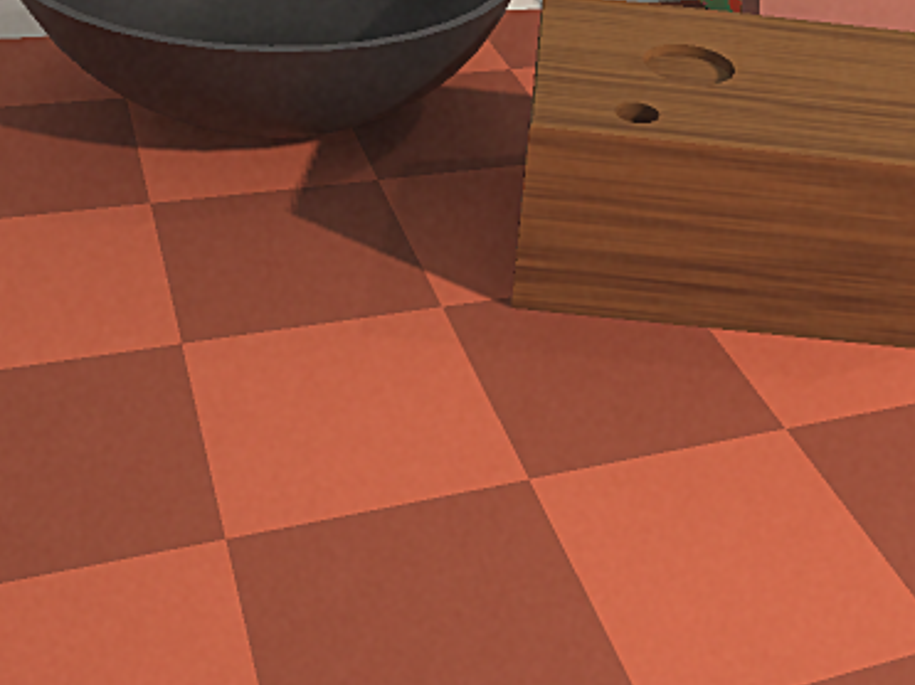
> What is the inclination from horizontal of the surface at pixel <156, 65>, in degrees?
69°
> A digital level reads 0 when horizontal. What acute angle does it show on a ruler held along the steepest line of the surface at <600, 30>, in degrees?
0°
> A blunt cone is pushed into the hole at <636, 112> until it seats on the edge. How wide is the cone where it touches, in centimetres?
1.0 cm
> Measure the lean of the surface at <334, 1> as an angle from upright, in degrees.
52°
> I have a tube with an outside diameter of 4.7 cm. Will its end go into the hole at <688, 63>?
no
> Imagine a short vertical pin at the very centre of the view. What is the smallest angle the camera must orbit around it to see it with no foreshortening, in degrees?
38°
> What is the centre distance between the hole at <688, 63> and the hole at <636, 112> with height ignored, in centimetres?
3.1 cm
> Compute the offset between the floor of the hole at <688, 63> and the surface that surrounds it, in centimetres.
0.3 cm
